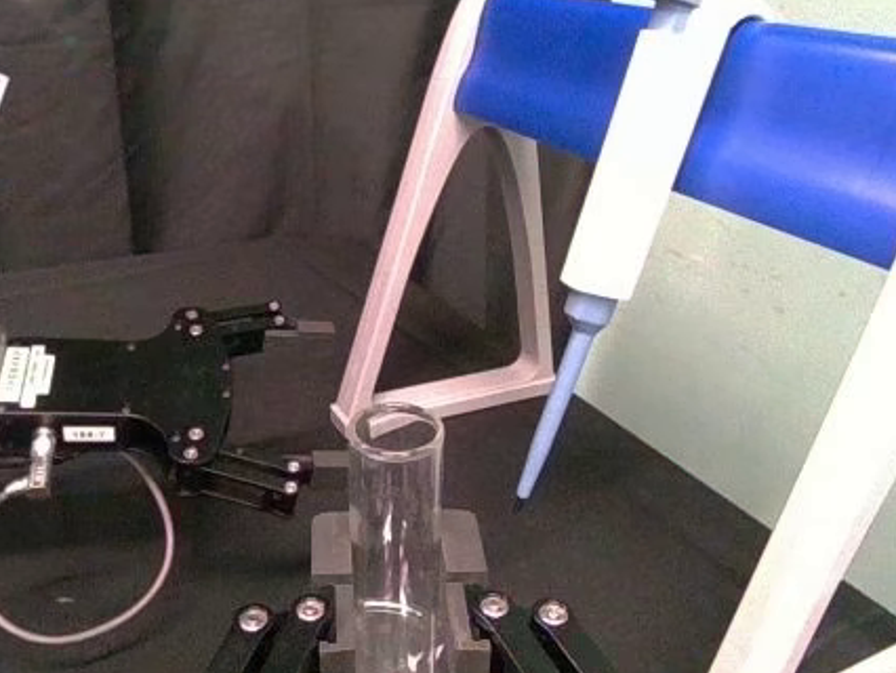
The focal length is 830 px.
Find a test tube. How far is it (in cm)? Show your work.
Pixel: (396, 438)
Edges: (354, 557), (440, 554)
Size in the image = √((440 - 354)² + (557 - 554)²) = 86 px
Actual size ≈ 1.5 cm
Distance = focal length × actual size / size in the image = 830 × 1.5 / 86 = 14.5 cm
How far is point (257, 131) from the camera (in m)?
0.799
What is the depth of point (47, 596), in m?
0.390
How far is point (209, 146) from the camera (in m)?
0.789
